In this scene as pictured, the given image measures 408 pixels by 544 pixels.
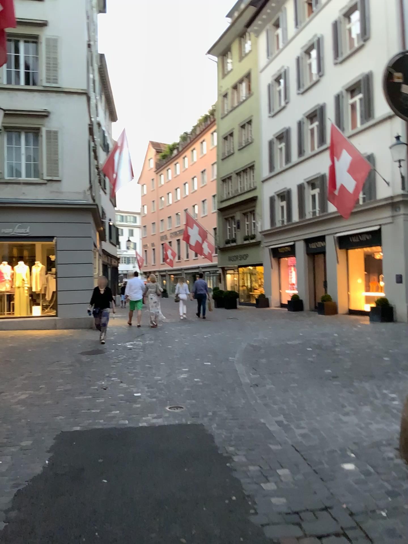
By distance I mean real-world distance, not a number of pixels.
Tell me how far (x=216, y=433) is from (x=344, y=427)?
1.11 metres

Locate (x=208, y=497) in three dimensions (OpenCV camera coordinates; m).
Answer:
(0.03, 1.43, 2.79)

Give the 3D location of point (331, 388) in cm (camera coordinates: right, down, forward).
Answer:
(141, 135, 496)

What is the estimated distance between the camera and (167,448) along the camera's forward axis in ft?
11.8

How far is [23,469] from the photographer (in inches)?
127

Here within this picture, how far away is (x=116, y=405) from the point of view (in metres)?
4.82

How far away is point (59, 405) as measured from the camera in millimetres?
4773

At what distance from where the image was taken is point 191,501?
108 inches

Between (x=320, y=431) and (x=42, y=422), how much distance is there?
8.37 feet

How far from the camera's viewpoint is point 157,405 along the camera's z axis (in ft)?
15.8

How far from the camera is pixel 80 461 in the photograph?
3.35 meters

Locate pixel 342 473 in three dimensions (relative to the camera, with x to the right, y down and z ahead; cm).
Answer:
(95, 142, 308)

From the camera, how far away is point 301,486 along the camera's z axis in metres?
2.91

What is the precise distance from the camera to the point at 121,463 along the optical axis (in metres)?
3.31
